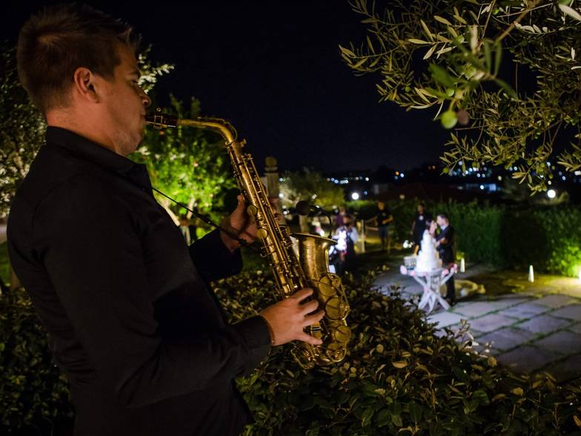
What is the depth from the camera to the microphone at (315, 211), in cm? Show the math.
Opposite edges: (295, 206), (331, 215)
Actual size across the view ≈ 23.5 cm
Apparent size = sqrt((331 - 295)^2 + (215 - 206)^2) = 37 px
Focal length ≈ 420 px
Depth = focal length * actual size / apparent size = 420 * 23.5 / 37 = 266.8 cm
